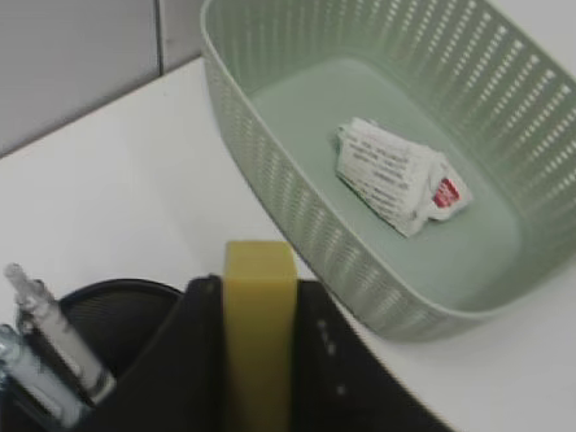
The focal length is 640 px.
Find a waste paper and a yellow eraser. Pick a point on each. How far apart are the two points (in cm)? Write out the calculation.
Waste paper: pixel (400, 175), depth: about 35.5 cm
Yellow eraser: pixel (257, 349), depth: about 10.5 cm
Gap across the image: about 8.8 cm
Depth gap = 35.5 - 10.5 = 25.0 cm
Total distance = sqrt(gap across the image^2 + depth gap^2) = sqrt(8.8^2 + 25.0^2) = 26.5 cm
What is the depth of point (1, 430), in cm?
21.3
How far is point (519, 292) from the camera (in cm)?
29.8
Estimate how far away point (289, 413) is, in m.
0.108
